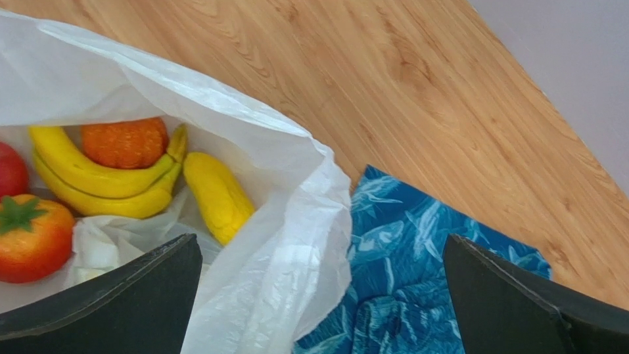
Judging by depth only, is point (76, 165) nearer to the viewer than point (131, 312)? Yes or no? No.
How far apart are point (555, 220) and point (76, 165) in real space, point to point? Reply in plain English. The Euclidean distance from point (555, 220) to point (76, 165) measures 55.4 centimetres.
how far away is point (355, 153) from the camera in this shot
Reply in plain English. Measured from the camera, point (355, 153) is 51.8 centimetres away.
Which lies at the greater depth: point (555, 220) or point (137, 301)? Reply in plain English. In terms of distance to the camera, between point (555, 220) and point (137, 301) the larger belongs to point (555, 220).
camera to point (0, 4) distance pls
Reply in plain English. In this image, the depth of point (0, 4) is roughly 49.0 centimetres.
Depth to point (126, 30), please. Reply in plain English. The range from the camera to point (126, 30) is 50.9 centimetres.
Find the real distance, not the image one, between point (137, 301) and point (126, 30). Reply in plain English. Point (137, 301) and point (126, 30) sit about 49.2 centimetres from each other.
